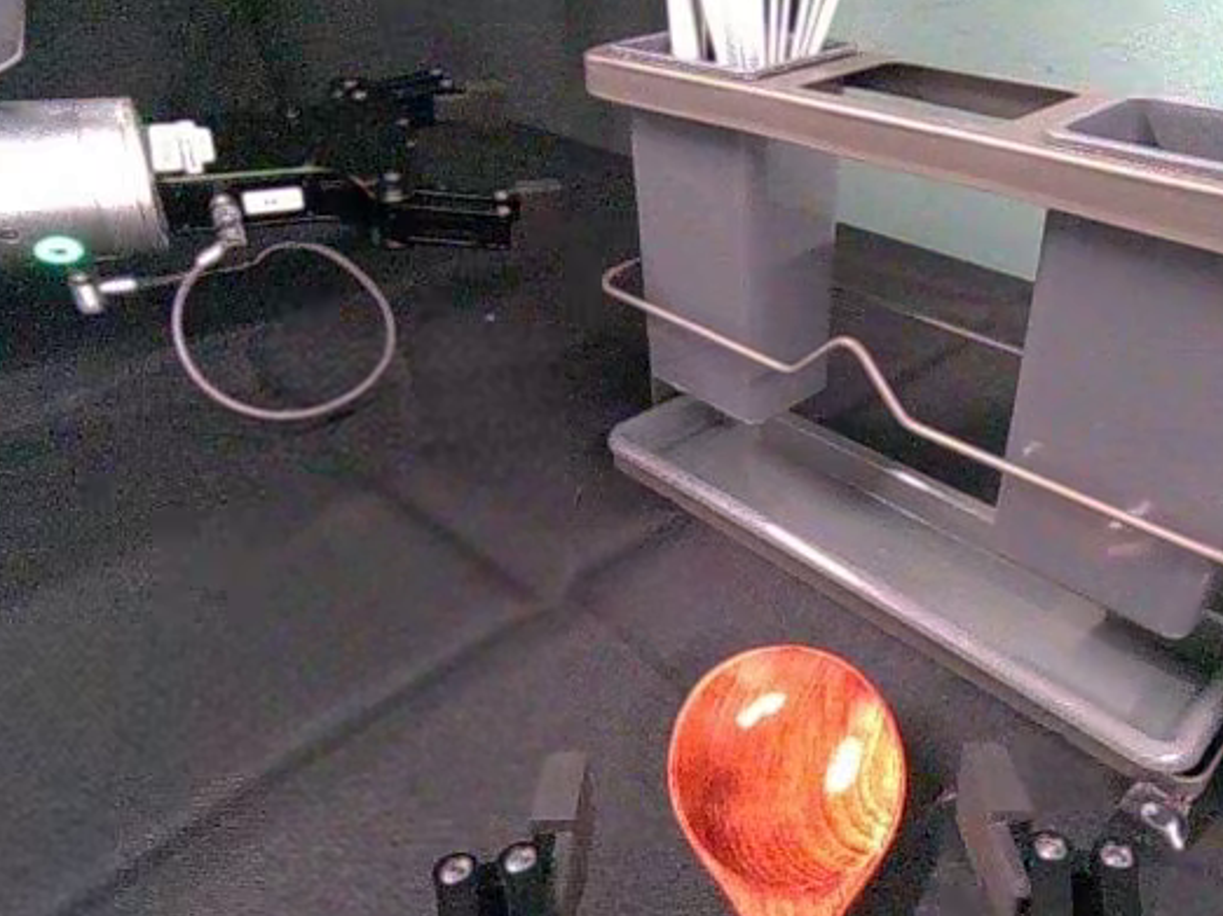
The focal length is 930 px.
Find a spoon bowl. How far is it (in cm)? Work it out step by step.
Pixel: (786, 753)
Edges: (726, 664), (857, 895)
Apparent size = √((857 − 726)² + (895 − 664)²) = 266 px
True size ≈ 6.6 cm
Depth = focal length × true size / apparent size = 930 × 6.6 / 266 = 23.1 cm
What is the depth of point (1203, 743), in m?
0.24
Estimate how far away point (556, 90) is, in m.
0.86
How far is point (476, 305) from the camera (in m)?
0.50
